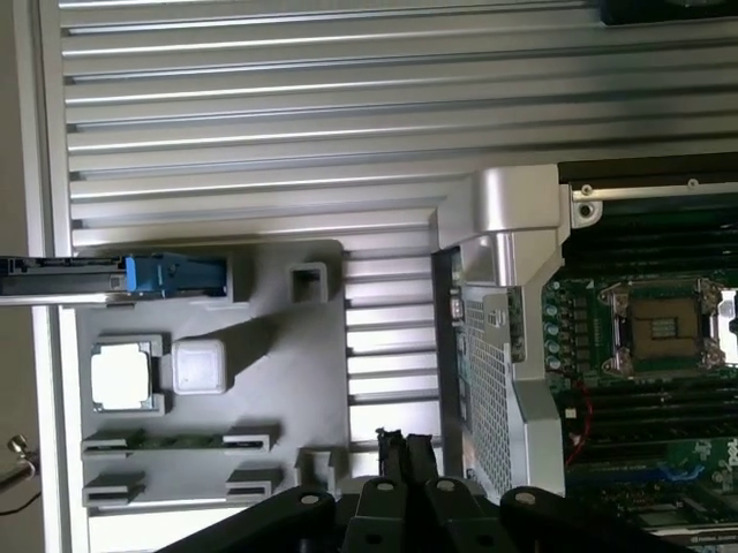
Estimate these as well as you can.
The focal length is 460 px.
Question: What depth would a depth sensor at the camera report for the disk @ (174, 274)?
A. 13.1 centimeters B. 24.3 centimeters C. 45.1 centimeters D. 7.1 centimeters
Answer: B

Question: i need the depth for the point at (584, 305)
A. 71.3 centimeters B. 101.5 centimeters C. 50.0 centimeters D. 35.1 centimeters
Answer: D

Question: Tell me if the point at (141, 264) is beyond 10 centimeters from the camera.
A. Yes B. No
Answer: A

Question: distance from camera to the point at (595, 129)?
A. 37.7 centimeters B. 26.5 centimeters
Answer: A

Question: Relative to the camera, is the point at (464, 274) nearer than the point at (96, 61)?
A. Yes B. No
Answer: A

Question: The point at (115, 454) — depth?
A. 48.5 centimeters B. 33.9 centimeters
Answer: B

